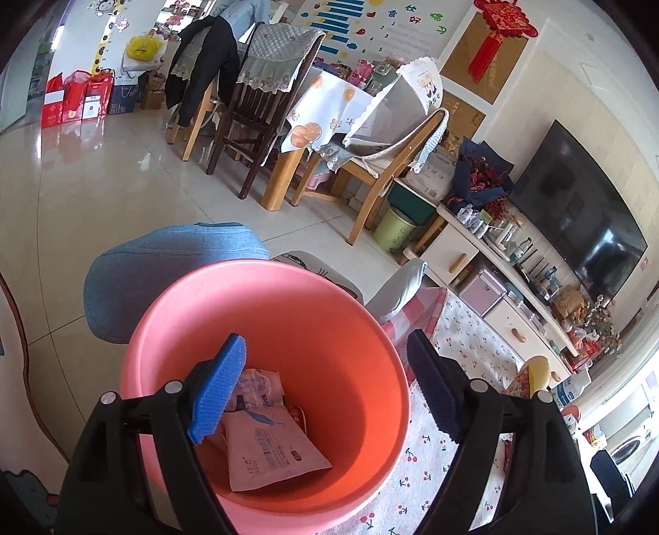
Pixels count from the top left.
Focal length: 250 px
Of pixel (417,194) and the pink bucket near (349,313), is the latter farther from the camera? Yes or no?
No
how far is it pixel (417,194) to the pink bucket near (349,313)
Around 132.2 centimeters, point to point.
Estimate depth: pixel (143,249).
About 21.1 centimeters from the camera.
